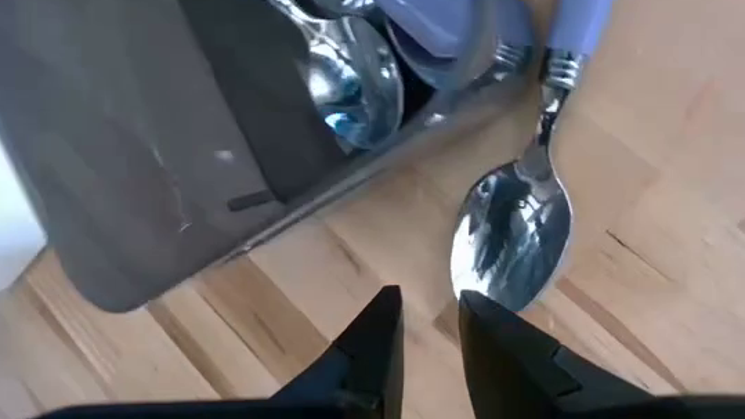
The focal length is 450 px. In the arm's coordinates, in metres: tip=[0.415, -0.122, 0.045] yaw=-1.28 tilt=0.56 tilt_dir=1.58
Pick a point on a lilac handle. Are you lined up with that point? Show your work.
Lilac handle: at (582, 13)
Going straight down, the gripper lands at: (490, 268)
Offset right in the picture ≈ 0.020 m
Offset up in the picture ≈ 0.071 m
Picture right, in the arm's axes = (cos(yaw), sin(yaw)) = (cos(-1.28), sin(-1.28)) = (0.287, -0.958)
Picture up, in the arm's axes = (-sin(yaw), cos(yaw)) = (0.958, 0.287)
Move = offset right * picture right + offset up * picture up = 0.020 * (0.287, -0.958) + 0.071 * (0.958, 0.287) = (0.074, 0.001) m
Target = tip + move = (0.415, -0.122) + (0.074, 0.001) = (0.489, -0.121) m
Distance to move = sqrt(0.074^2 + 0.001^2) = 0.074 m
Lined up (within 0.02 m)? 0.074 >= 0.02, so no
